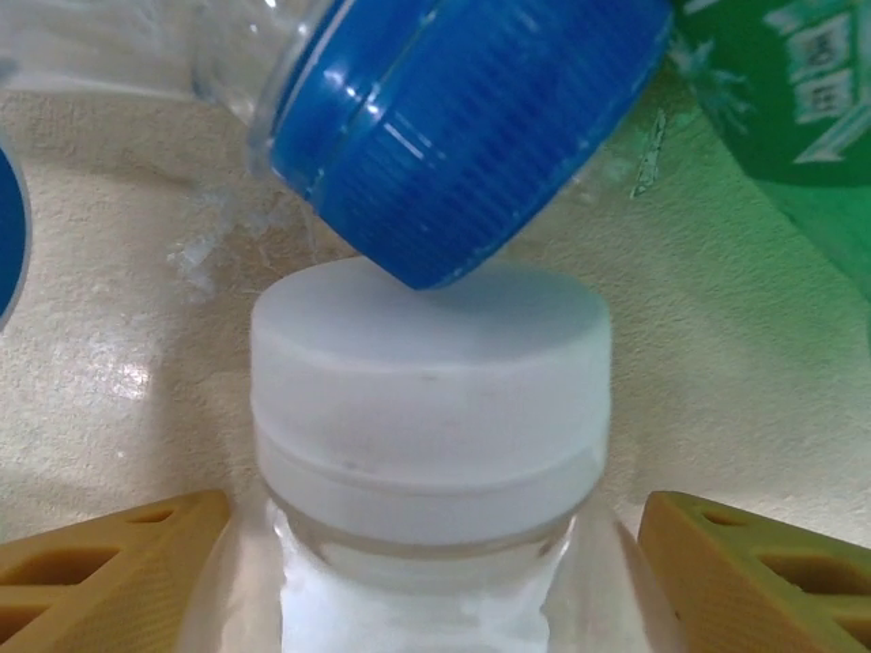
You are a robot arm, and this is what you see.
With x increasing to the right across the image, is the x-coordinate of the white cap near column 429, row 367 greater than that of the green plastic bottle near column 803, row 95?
No.
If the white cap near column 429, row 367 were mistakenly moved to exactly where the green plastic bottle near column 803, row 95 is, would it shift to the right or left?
Right.
